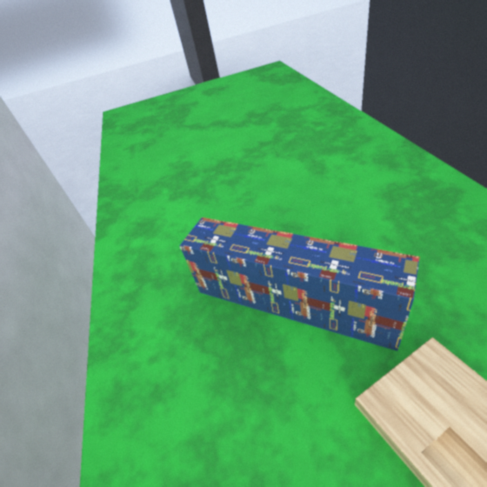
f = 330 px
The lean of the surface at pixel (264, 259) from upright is 88°.
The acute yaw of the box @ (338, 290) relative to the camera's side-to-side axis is 25°.
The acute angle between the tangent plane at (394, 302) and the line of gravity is 0°.
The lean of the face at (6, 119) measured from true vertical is 0°.
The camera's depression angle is 43°.
